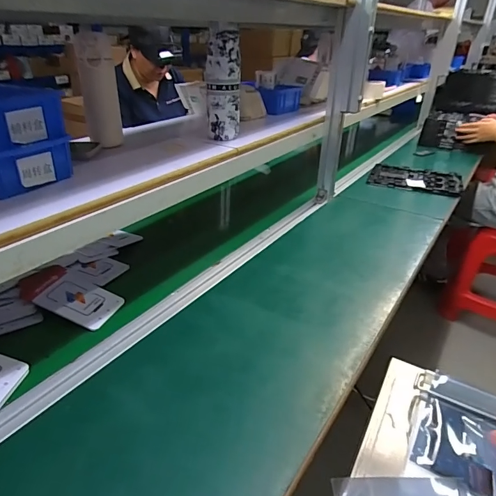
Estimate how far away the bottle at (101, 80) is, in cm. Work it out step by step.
Opposite edges: (88, 28), (105, 148)
Physical size ~ 21.7 cm
Size in pixels = sqrt((105 - 88)**2 + (148 - 28)**2) = 121 px
Focal length ~ 380 px
Depth = focal length * physical size / size in pixels = 380 * 21.7 / 121 = 68.1 cm
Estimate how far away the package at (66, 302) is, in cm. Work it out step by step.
Opposite edges: (28, 276), (112, 315)
Physical size ~ 16.2 cm
Size in pixels = sqrt((112 - 28)**2 + (315 - 276)**2) = 93 px
Depth = focal length * physical size / size in pixels = 380 * 16.2 / 93 = 66.2 cm
